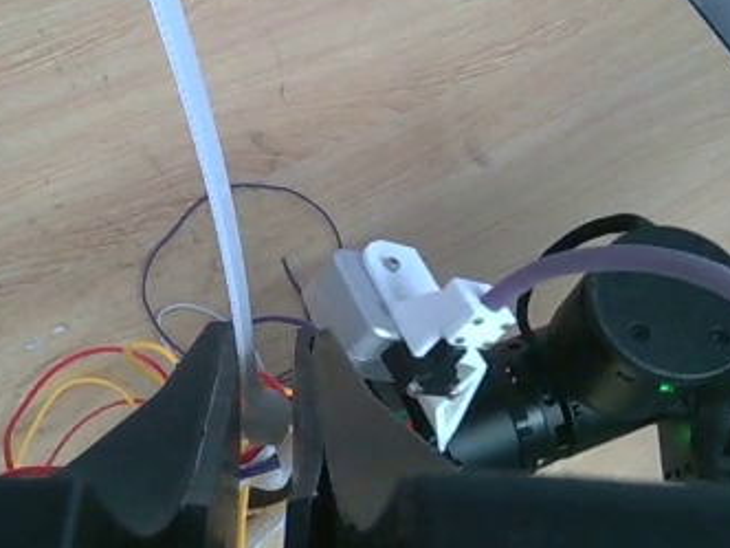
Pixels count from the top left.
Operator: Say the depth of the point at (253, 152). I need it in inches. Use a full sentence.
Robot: The estimated depth of the point at (253, 152) from the camera is 21.5in.
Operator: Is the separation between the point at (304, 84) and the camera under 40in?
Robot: Yes
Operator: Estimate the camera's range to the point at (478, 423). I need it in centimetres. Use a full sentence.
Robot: The point at (478, 423) sits 35.8cm from the camera.
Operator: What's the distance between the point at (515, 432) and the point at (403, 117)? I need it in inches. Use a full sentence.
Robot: Between the point at (515, 432) and the point at (403, 117), the distance is 11.9in.
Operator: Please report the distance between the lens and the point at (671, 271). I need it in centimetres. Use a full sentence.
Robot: The camera is separated from the point at (671, 271) by 30.6cm.
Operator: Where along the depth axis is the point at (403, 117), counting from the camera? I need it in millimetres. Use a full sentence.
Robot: The point at (403, 117) appears at a camera distance of 607mm.
